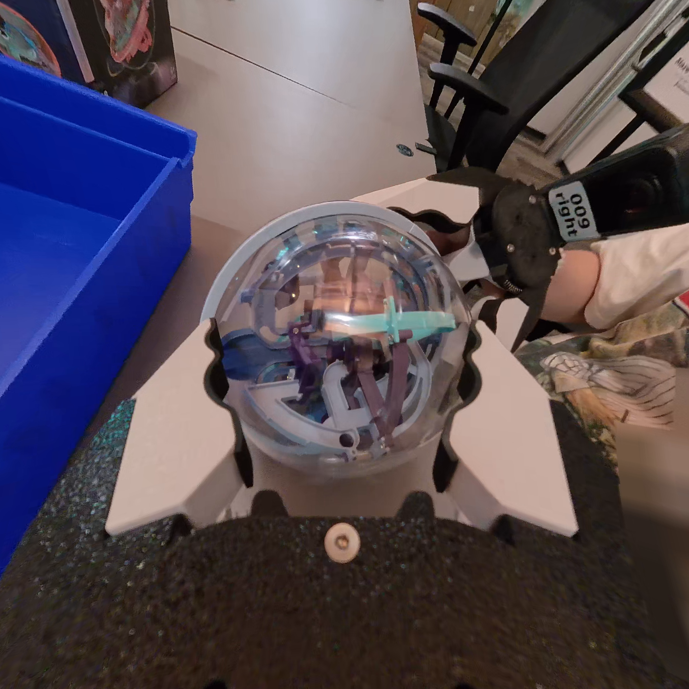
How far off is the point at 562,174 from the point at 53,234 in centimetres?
421.2

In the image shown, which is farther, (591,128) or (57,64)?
(591,128)

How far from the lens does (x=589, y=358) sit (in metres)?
0.329

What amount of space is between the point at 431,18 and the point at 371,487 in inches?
58.43

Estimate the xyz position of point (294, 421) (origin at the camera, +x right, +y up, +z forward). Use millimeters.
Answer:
(-23, -35, 131)

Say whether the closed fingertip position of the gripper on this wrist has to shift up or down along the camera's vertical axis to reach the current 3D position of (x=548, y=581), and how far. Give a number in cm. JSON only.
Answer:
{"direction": "down", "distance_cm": 5.4}

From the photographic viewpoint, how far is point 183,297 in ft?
0.845

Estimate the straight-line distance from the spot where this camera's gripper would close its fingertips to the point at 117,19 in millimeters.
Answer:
401

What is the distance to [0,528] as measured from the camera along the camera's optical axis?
5.33 inches

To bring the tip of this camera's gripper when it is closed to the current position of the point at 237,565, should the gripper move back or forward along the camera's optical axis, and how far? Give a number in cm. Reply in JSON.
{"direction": "back", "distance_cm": 10.5}

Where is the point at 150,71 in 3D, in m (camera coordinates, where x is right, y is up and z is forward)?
(-0.232, 0.327, 0.347)

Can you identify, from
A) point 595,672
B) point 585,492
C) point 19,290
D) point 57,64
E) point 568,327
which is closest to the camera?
point 595,672

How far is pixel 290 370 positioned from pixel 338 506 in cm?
14.0

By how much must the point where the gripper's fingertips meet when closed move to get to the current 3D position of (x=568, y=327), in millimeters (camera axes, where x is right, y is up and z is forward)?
(328, 11, 271)

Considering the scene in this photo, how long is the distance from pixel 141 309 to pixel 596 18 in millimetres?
1285

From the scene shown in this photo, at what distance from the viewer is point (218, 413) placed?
0.079 m

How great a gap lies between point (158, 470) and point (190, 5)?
838mm

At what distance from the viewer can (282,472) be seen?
0.216m

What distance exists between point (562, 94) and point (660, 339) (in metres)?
4.120

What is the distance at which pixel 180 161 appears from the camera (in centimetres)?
19.5

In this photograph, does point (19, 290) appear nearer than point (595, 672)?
No

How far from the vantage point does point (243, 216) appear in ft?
1.068

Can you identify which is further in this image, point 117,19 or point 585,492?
point 117,19

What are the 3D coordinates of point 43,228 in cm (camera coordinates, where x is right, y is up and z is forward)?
(-25.3, 9.8, 24.4)

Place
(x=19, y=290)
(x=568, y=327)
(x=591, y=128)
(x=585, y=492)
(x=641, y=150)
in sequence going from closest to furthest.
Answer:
(x=585, y=492) < (x=641, y=150) < (x=19, y=290) < (x=568, y=327) < (x=591, y=128)

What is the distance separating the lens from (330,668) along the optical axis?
0.038m

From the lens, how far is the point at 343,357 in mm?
133
